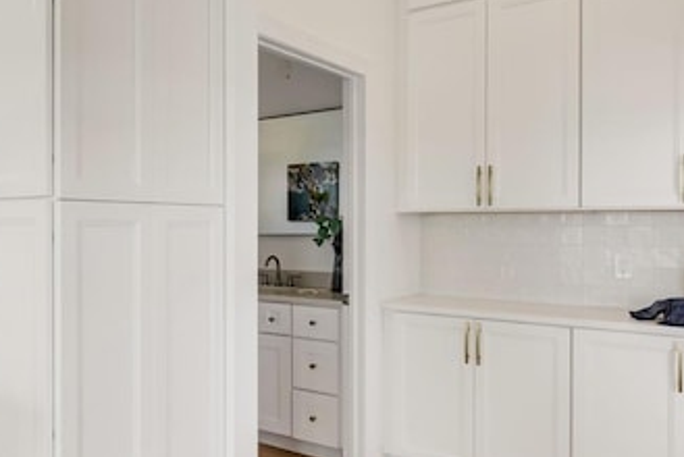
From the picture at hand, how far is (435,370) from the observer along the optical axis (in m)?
3.20

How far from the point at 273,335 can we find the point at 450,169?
1.36 metres

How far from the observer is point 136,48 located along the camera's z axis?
1854 millimetres

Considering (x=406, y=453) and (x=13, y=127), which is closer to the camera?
(x=13, y=127)

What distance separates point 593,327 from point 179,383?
1.77m

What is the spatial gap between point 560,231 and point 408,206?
78 centimetres

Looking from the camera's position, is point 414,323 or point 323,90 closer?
point 414,323

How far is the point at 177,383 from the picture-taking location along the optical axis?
1.97m

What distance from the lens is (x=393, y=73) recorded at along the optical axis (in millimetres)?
3522

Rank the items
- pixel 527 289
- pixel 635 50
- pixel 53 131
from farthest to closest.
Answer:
pixel 527 289, pixel 635 50, pixel 53 131

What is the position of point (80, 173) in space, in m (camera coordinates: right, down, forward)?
(-0.69, -0.14, 1.67)

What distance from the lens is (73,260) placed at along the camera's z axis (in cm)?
166

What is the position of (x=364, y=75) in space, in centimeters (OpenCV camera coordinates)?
(10, -74, 324)

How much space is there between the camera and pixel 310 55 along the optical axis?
2.85 meters

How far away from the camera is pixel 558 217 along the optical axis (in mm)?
3409

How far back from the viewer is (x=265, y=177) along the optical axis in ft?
15.1

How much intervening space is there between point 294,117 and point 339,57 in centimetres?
148

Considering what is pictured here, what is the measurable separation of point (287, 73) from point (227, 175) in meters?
2.42

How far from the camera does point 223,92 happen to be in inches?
86.3

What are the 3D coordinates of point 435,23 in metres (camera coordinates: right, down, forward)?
(0.47, -1.04, 3.42)

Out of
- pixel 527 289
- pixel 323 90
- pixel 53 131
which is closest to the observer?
pixel 53 131

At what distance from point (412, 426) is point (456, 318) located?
2.03 feet
